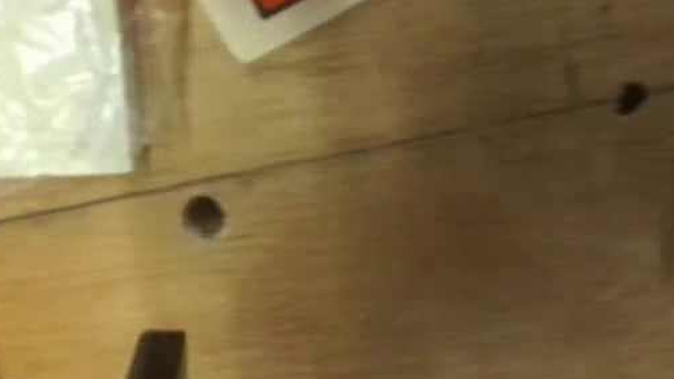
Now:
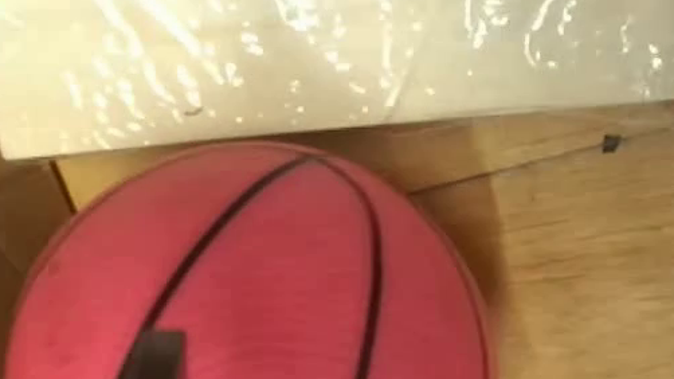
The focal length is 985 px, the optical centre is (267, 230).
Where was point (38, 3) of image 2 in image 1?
out of view
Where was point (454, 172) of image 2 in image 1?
out of view
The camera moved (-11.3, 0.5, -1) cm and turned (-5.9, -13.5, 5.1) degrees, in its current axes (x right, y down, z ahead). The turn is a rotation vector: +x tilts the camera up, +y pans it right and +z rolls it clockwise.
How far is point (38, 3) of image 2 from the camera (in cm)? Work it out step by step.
Match in image 1: out of view, so can't triangulate
Depth by eye ~ 25.0 cm
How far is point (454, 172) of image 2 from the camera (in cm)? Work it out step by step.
Match in image 1: out of view, so can't triangulate
Depth by eye ~ 26.8 cm
